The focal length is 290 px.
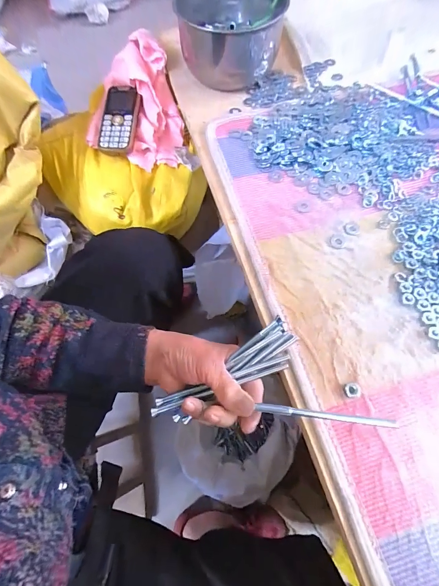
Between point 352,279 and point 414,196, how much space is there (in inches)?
6.49

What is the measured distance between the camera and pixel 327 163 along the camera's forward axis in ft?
1.344

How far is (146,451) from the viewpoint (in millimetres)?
725

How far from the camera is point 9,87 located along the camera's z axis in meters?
0.382

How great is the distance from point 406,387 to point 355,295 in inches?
4.22

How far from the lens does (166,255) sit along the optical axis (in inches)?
17.01

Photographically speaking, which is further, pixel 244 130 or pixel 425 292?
pixel 244 130

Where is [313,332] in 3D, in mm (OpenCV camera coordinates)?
(103, 43, 323)

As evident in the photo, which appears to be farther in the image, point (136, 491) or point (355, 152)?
point (136, 491)

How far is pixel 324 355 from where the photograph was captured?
31.4cm

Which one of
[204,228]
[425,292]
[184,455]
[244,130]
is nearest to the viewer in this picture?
[425,292]

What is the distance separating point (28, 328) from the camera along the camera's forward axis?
1.057ft

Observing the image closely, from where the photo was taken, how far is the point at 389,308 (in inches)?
13.20

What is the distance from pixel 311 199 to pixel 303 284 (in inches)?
5.15

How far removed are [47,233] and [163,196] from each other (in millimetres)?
255

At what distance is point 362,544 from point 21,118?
0.627 m

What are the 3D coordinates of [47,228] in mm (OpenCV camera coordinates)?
(-329, -123, 567)

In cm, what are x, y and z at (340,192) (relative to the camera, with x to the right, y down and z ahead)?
(16.5, -13.8, 40.2)

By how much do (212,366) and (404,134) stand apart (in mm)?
450

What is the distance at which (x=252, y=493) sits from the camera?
543 mm

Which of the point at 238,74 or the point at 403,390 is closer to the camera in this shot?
the point at 403,390

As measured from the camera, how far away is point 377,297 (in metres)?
0.341

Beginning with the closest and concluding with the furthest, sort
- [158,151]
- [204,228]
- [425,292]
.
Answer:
[425,292] < [158,151] < [204,228]
